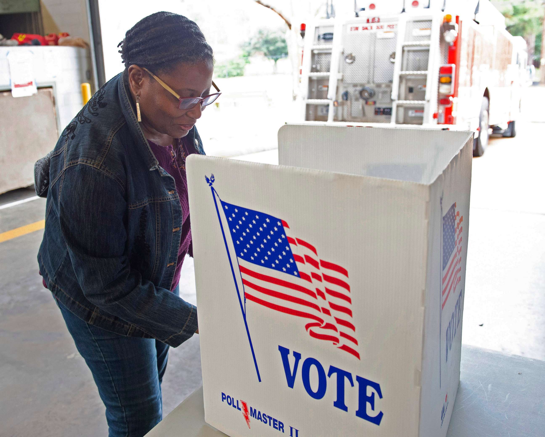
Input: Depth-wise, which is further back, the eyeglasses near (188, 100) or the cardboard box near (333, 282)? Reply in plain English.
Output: That would be the eyeglasses.
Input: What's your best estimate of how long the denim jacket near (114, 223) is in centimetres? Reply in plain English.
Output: It comes to about 57 centimetres.
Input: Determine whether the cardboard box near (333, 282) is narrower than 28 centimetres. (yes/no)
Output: no
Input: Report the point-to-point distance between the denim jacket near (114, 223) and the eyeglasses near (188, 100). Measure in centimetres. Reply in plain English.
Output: ~36 centimetres
